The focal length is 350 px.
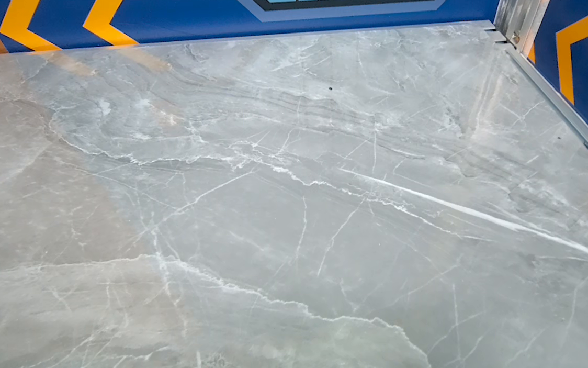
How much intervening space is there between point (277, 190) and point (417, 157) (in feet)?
0.346

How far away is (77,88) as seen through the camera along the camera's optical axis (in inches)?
13.91

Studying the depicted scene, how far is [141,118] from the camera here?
314mm

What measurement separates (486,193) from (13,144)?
0.352 meters

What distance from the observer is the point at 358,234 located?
21.4 centimetres

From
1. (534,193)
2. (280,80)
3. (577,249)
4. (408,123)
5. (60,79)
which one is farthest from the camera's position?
(60,79)

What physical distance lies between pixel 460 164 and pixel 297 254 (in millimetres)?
135

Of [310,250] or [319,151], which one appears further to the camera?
[319,151]

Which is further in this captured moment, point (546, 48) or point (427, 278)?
point (546, 48)

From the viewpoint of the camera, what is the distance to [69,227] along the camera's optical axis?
0.799 feet

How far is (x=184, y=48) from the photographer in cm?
38.8

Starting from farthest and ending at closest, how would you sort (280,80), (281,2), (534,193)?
(281,2) > (280,80) > (534,193)

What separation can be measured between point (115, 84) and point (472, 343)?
0.351 meters

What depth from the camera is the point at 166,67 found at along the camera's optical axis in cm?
36.7

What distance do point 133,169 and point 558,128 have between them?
1.080ft

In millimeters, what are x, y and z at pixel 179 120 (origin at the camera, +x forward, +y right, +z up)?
(308, -90, 48)

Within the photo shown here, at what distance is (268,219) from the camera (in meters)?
0.231

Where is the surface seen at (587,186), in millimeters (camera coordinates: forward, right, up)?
(216, 205, -1)

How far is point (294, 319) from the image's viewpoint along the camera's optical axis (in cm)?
18.5

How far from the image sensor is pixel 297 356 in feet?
0.563

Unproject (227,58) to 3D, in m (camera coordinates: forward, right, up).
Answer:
(0.369, -0.062, 0.115)

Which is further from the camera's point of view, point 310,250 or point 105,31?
point 105,31

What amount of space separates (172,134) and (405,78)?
20.8 centimetres
